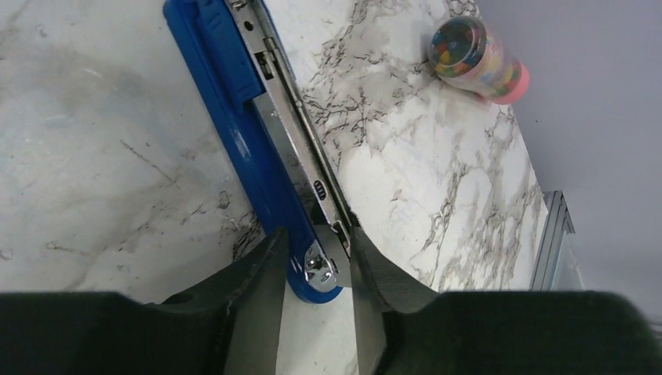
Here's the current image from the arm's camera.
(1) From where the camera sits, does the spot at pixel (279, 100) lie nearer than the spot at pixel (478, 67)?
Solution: Yes
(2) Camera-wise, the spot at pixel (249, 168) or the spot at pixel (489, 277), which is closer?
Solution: The spot at pixel (249, 168)
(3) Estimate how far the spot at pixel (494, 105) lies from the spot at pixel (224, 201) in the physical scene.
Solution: 0.326 m
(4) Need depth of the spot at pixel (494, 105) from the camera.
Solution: 0.365 m
